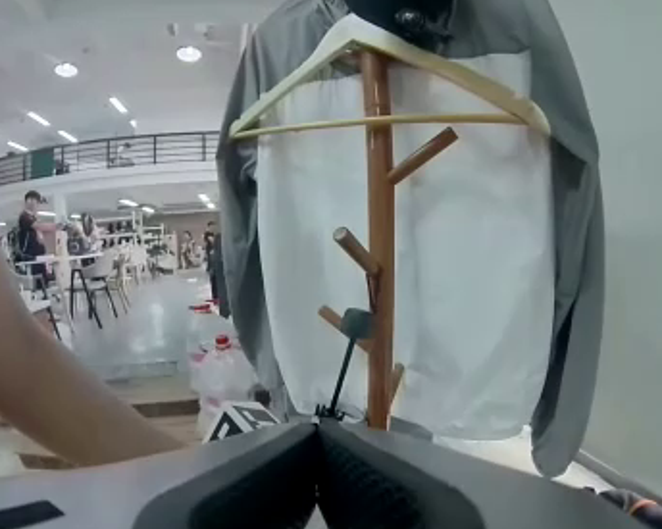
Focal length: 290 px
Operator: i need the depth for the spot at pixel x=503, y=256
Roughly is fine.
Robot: Approximately 301mm.
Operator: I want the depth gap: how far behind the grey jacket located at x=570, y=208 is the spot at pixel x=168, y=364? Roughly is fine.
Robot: Approximately 1505mm.
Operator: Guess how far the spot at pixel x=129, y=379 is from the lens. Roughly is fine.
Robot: Approximately 1616mm.
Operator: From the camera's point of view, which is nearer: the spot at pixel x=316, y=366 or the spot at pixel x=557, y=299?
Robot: The spot at pixel x=557, y=299.
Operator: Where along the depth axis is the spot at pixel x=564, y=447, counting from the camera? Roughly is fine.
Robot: Approximately 271mm.
